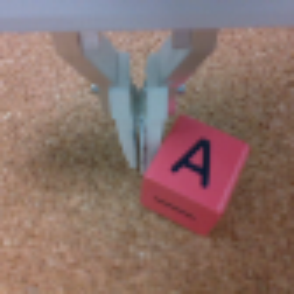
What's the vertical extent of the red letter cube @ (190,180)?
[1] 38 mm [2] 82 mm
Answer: [1]
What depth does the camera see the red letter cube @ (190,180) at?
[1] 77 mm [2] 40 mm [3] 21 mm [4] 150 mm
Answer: [4]
